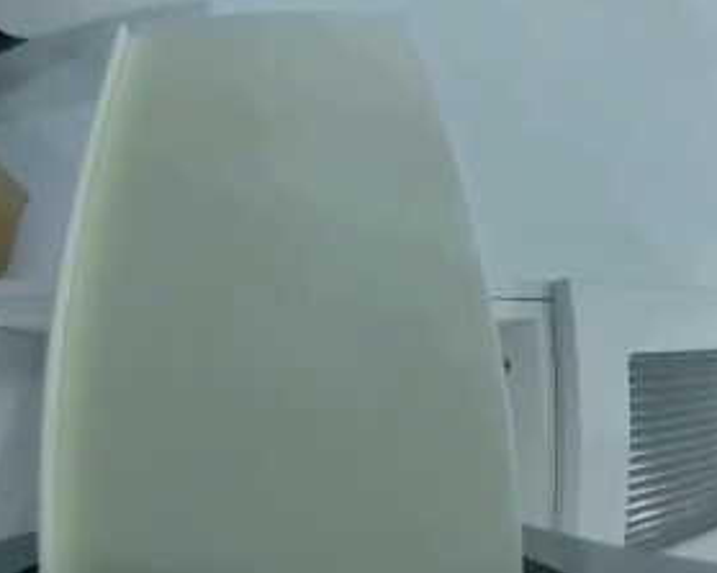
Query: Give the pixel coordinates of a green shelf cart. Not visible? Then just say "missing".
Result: missing
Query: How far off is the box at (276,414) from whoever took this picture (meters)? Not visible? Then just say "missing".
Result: 0.071 m
